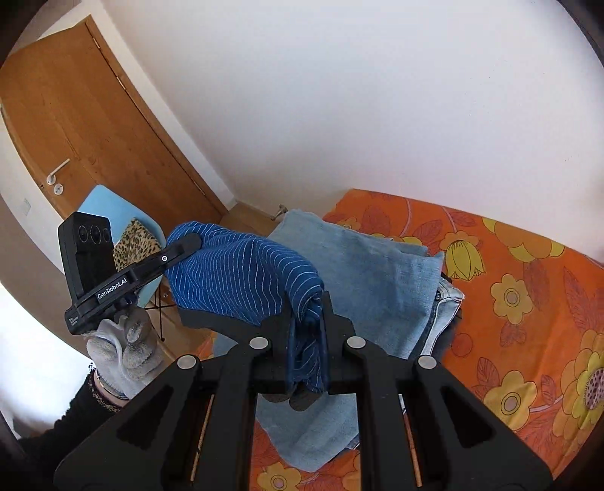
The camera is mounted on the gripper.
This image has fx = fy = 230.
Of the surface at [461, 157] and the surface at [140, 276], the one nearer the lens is the surface at [140, 276].
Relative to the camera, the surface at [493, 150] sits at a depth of 0.21 meters.
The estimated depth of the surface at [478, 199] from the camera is 0.28 meters.
